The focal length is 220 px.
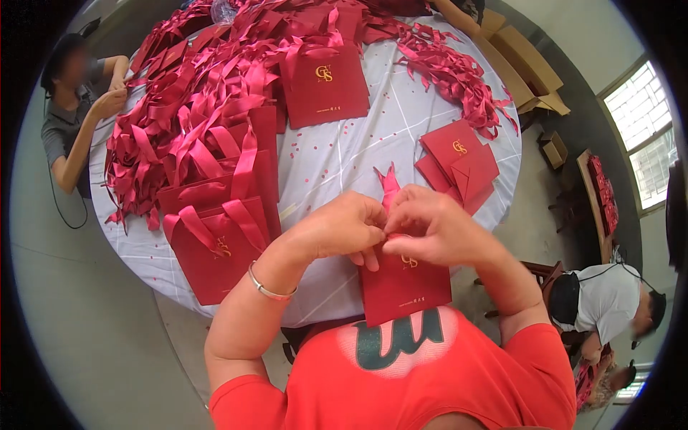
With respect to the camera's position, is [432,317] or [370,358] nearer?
[370,358]

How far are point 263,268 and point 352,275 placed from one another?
0.456ft

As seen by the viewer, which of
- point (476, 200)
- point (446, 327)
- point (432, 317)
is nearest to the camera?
point (446, 327)

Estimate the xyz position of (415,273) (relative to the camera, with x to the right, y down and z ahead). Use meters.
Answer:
(0.094, 0.079, 0.294)

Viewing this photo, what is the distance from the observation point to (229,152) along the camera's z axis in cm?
22.7

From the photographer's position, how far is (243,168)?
220 mm

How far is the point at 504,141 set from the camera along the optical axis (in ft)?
1.421

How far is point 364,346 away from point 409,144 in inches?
12.89

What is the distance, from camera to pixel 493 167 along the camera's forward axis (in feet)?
1.229

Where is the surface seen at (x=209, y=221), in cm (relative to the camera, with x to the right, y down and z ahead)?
(-15.7, 0.5, 21.2)

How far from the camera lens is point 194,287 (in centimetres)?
23.9

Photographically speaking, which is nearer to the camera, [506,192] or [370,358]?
[370,358]

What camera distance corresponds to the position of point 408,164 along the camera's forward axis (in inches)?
14.06

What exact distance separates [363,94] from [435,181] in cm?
20.7

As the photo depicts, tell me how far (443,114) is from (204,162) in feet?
1.476

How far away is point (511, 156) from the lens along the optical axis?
16.82 inches

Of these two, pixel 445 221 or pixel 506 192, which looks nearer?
pixel 445 221

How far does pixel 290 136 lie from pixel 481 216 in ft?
1.226

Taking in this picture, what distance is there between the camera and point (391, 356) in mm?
213

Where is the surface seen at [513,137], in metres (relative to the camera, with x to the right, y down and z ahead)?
(0.452, -0.219, 0.451)

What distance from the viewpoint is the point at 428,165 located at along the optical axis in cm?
35.9

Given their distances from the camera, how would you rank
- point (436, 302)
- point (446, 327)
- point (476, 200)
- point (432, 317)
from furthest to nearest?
point (476, 200), point (436, 302), point (432, 317), point (446, 327)

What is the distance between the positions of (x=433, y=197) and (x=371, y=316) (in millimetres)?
175
